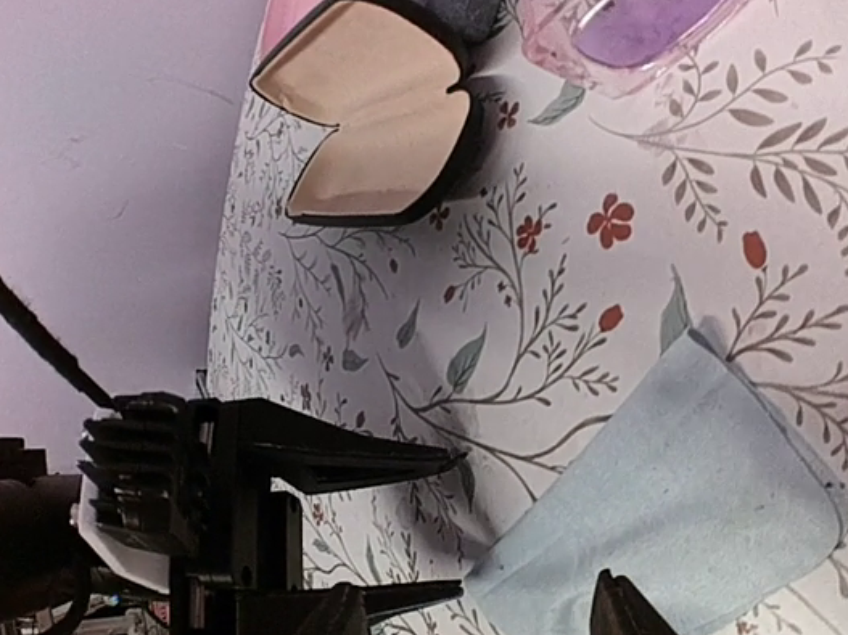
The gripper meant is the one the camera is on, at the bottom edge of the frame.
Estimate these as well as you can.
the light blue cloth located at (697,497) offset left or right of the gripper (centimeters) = right: 5.8
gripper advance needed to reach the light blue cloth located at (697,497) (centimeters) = 3.7
